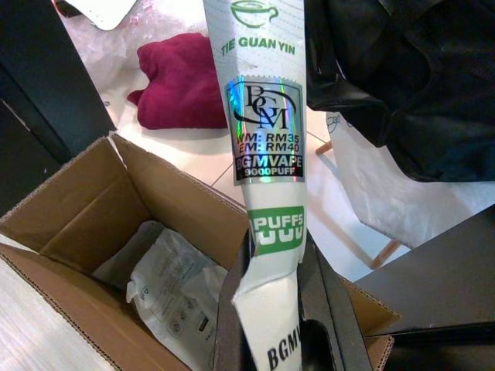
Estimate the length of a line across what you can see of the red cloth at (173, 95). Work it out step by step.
Actual size ≈ 23.3 cm
Opposite edges: (163, 41), (180, 127)
Apparent size = √((180 - 163)² + (127 - 41)²) = 88 px
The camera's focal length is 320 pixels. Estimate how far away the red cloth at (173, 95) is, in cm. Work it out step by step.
Depth = focal length · actual size / apparent size = 320 · 23.3 / 88 = 84.7 cm
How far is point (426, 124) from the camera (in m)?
0.37
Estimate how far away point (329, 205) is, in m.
0.84
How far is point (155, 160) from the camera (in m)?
0.38
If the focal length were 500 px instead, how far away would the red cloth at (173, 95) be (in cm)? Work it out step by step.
Depth = focal length · actual size / apparent size = 500 · 23.3 / 88 = 132.4 cm
